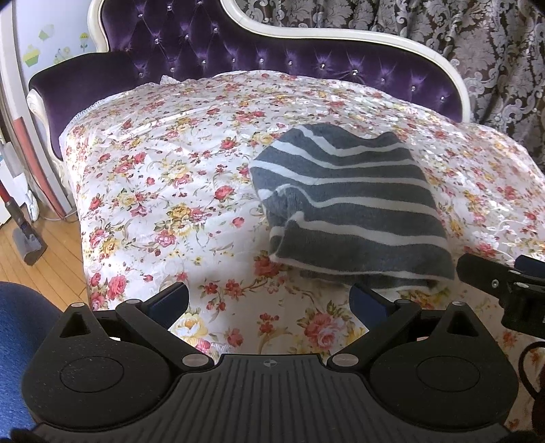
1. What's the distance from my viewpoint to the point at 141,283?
19.6 cm
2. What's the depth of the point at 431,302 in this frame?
17.7 cm
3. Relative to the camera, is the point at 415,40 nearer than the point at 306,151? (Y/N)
N
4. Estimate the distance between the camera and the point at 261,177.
26.2 cm
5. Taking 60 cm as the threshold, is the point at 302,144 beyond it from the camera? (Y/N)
N
